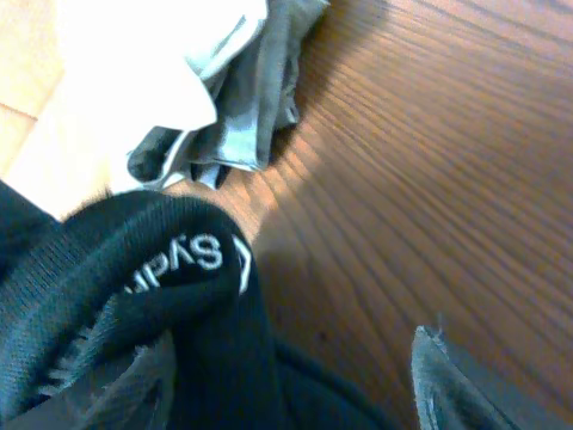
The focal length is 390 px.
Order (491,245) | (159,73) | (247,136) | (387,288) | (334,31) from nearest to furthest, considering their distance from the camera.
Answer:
(491,245) < (387,288) < (159,73) < (247,136) < (334,31)

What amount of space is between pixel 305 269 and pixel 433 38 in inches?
7.09

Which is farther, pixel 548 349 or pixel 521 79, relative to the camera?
pixel 521 79

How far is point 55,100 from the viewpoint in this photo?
75.3 cm

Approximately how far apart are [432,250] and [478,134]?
7.2 centimetres

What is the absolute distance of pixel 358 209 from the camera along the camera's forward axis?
0.256m

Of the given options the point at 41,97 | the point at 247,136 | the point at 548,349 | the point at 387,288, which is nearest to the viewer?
the point at 548,349

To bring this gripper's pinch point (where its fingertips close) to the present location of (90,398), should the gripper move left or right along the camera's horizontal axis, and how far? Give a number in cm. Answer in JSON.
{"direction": "left", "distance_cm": 3.2}

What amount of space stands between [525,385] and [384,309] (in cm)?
7.6

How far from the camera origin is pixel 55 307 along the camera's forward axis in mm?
77

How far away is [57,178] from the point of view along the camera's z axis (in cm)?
61.6

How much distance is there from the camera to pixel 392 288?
0.226 meters

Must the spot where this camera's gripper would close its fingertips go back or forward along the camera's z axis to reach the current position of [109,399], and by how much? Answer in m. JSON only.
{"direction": "back", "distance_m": 0.035}

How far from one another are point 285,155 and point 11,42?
2.398ft

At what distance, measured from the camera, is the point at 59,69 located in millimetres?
794

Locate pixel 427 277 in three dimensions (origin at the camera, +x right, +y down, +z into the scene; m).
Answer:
(0.079, 0.035, 0.215)

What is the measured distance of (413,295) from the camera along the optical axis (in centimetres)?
21.7

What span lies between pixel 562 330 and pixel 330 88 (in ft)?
0.727

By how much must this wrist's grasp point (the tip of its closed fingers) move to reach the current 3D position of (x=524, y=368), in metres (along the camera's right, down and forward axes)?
(0.109, 0.036, 0.081)

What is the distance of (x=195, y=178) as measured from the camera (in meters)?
0.364

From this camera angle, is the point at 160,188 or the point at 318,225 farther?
the point at 160,188

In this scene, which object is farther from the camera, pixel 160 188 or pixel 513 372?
pixel 160 188

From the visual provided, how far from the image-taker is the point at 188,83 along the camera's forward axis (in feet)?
0.891

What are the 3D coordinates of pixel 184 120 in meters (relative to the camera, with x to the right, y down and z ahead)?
(-0.074, -0.069, 0.281)

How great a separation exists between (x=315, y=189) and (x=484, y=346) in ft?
0.487

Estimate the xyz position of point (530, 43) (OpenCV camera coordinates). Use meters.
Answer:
(0.140, -0.098, 0.218)

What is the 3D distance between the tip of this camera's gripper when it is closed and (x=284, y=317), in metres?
0.176
